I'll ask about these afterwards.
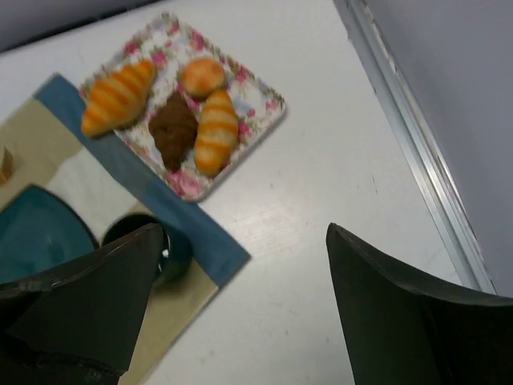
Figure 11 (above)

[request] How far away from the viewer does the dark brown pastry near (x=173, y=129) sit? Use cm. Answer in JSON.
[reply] {"result_cm": 44.2}
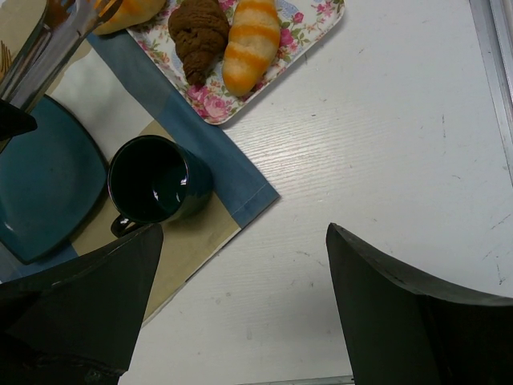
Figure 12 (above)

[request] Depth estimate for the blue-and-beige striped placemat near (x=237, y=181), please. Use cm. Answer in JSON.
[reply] {"result_cm": 37.2}
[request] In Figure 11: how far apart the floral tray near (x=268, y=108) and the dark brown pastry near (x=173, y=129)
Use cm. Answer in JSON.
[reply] {"result_cm": 14.8}
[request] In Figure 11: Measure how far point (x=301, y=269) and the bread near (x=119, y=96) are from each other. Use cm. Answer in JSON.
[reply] {"result_cm": 36.2}
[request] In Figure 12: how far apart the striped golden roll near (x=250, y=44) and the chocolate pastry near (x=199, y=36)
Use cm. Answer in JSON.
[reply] {"result_cm": 5.9}
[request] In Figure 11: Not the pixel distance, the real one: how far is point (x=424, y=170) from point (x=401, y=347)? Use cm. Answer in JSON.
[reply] {"result_cm": 41.4}
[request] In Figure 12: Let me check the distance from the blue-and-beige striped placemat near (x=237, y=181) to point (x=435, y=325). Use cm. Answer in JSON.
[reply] {"result_cm": 31.8}
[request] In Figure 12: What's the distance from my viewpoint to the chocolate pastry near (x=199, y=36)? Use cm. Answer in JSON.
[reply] {"result_cm": 35.1}
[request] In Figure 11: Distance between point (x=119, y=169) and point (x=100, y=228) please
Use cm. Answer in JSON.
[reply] {"result_cm": 9.3}
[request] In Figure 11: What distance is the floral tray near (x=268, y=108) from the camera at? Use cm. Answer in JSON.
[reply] {"result_cm": 48.1}
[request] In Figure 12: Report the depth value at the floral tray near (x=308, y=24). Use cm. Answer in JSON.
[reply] {"result_cm": 37.3}
